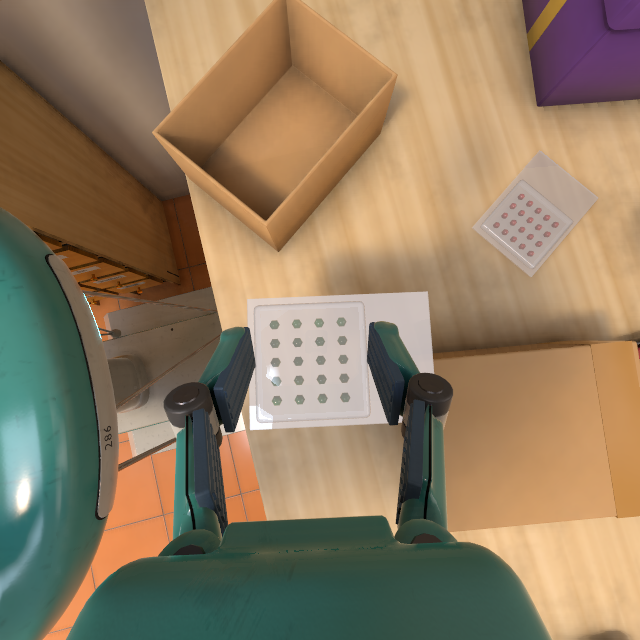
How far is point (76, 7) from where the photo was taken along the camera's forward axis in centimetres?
52.1

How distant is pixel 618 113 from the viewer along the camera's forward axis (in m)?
0.27

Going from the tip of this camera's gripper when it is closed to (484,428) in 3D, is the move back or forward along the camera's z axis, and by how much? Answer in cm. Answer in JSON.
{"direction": "forward", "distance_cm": 6.3}

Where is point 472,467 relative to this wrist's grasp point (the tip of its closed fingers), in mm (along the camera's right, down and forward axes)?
(111, 85, 62)

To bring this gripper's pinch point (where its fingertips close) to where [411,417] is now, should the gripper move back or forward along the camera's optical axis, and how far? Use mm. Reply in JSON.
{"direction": "back", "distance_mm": 46}

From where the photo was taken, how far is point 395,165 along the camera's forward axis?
0.26m

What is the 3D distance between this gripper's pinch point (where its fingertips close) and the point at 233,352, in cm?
3.6

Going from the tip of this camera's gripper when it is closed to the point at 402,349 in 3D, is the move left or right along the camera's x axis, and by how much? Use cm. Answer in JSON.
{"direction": "right", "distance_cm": 3.9}

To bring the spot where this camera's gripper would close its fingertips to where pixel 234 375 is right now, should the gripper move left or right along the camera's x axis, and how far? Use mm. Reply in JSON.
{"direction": "left", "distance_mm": 30}

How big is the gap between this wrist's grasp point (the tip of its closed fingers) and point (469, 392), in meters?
0.13

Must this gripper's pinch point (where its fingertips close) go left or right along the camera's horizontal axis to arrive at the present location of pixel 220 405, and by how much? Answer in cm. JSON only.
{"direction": "left", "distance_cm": 3.3}

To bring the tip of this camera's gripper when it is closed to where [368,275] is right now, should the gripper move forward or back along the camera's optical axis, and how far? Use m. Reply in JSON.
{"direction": "forward", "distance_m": 0.122}

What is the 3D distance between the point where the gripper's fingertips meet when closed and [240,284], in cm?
14.8

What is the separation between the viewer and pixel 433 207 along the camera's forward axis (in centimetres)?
26.1

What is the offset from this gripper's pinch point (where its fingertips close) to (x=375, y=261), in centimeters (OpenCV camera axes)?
(5.5, -7.2, 12.2)

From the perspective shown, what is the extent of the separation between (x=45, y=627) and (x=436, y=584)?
40.4cm

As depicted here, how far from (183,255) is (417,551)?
1.26 metres

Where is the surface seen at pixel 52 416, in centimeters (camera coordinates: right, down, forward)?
(-22.9, 8.2, 23.9)

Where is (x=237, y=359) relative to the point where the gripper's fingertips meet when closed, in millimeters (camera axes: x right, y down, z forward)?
(-30, -1, -17)

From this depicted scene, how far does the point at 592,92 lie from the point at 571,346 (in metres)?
0.24
